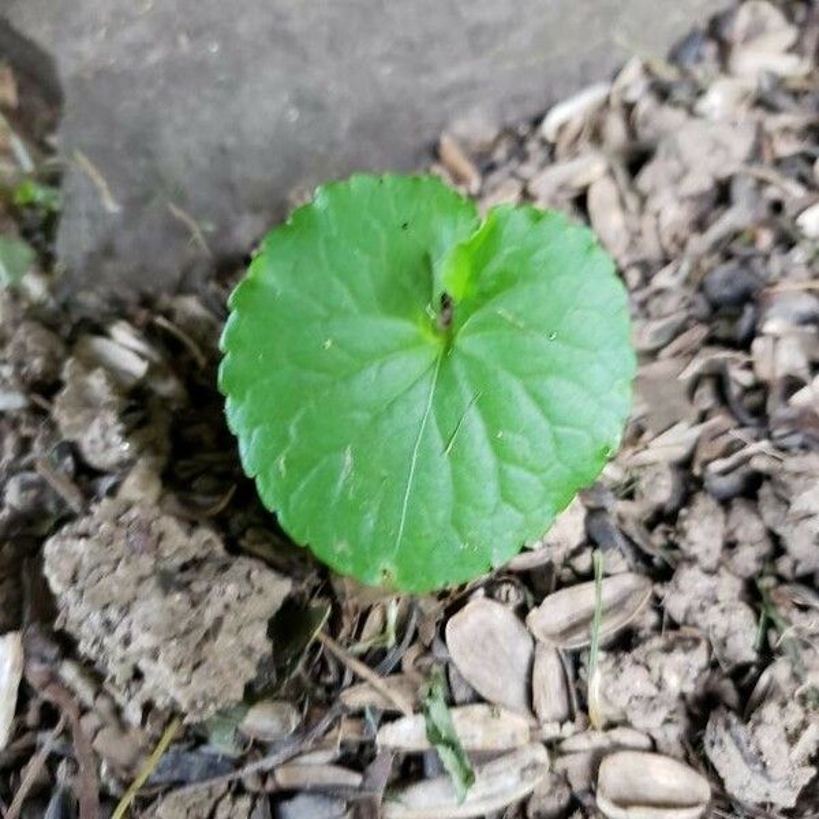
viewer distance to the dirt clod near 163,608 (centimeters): 13.9
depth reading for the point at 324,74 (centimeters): 17.2
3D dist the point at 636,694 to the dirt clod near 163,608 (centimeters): 4.5
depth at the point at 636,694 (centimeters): 14.4
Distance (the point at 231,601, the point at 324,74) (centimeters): 6.4
